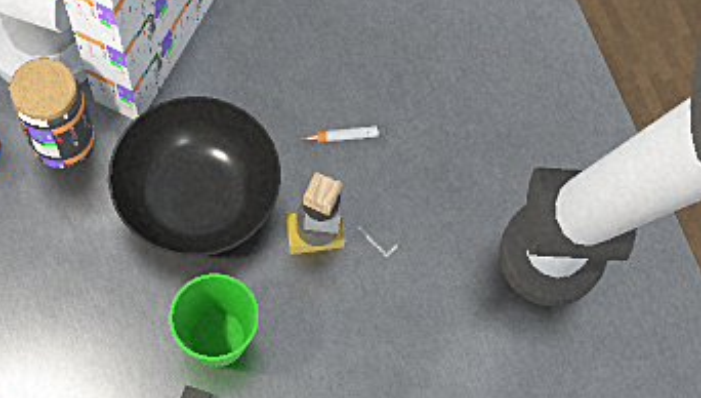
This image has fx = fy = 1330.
The picture puts the surface at (42, 31) at a depth of 1.39 m.
distance from the surface at (441, 366) to the cup seen at (214, 319) is roughly 0.24 m
In camera coordinates, the surface at (197, 310) has a depth of 1.37 m.
The real-world distance between the bowl seen at (193, 175) and the surface at (126, 83) is approximately 0.13 m.
The surface at (91, 130) sits 1.41 m from the camera.
The cup seen at (214, 319) lies at roughly 1.39 m from the camera.
The distance between the camera and the surface at (228, 138) comes out to 1.44 m.
From the lens, the bowl seen at (193, 175) is about 1.44 m away.
